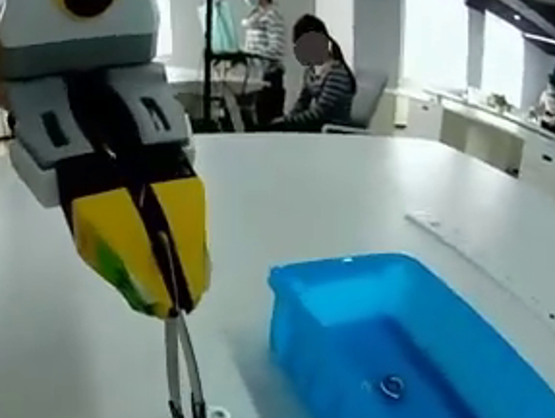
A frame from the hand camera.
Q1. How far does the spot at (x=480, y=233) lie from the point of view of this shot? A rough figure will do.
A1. 0.5 metres

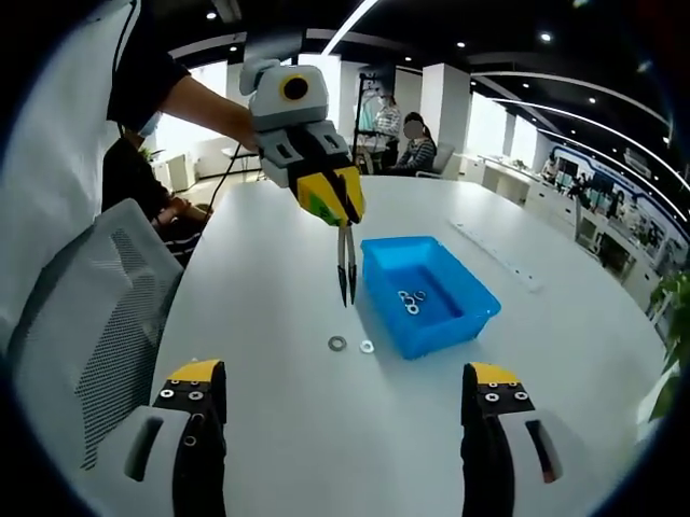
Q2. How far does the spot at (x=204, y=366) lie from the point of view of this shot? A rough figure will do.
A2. 0.1 metres

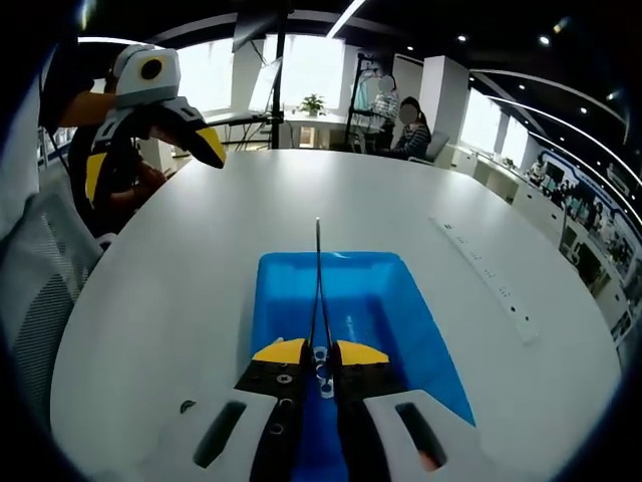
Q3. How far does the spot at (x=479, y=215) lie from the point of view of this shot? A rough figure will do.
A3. 0.4 metres

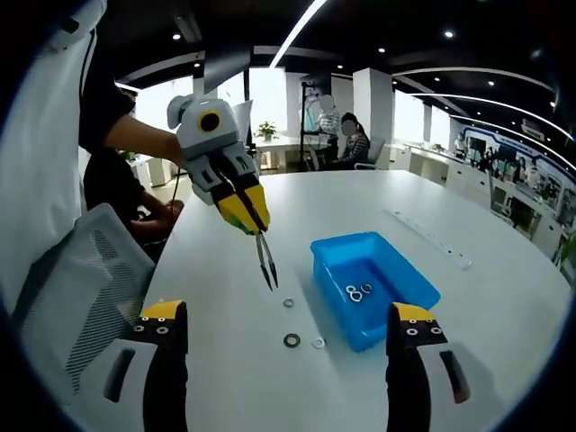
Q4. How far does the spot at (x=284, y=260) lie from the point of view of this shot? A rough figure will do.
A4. 0.3 metres

